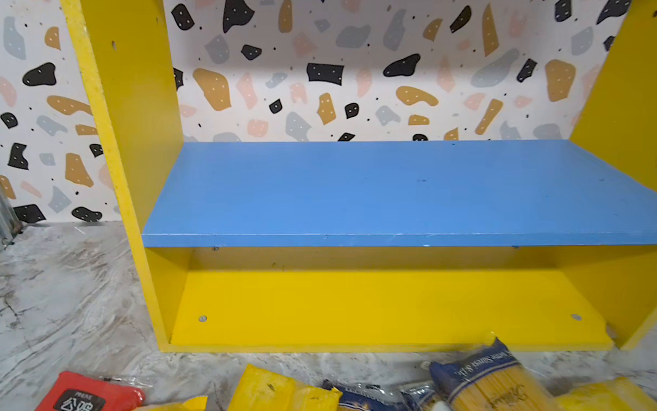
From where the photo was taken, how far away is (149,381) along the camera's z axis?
324mm

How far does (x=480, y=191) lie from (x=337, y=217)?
0.505ft

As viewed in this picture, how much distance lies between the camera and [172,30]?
0.492 metres

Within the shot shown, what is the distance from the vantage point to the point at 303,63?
54.8 centimetres

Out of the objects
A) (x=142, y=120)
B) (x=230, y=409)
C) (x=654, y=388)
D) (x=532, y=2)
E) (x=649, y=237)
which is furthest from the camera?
(x=532, y=2)

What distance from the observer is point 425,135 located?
0.633 m

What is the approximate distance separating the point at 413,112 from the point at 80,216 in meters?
0.565

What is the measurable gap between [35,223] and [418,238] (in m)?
0.615

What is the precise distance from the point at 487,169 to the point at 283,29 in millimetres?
307

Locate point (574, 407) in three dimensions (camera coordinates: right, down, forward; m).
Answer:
(0.197, 0.155, 0.311)

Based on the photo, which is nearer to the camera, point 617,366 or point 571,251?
point 617,366

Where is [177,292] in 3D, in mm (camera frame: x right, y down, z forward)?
(-176, 94, 394)

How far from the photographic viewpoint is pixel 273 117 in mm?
570

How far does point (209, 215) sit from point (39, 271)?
322 millimetres

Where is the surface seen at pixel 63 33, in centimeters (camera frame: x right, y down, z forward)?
(-34.4, -20.7, 46.1)

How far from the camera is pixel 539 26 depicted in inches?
23.28

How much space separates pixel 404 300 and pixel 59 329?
0.407 meters

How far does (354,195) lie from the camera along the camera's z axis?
37.2cm

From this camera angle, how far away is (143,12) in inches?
12.97

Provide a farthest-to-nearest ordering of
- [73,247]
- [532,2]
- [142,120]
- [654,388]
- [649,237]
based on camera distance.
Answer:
1. [532,2]
2. [73,247]
3. [654,388]
4. [649,237]
5. [142,120]

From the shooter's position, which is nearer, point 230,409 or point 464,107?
point 230,409

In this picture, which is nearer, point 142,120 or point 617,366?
point 142,120

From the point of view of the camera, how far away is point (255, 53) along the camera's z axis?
528 mm
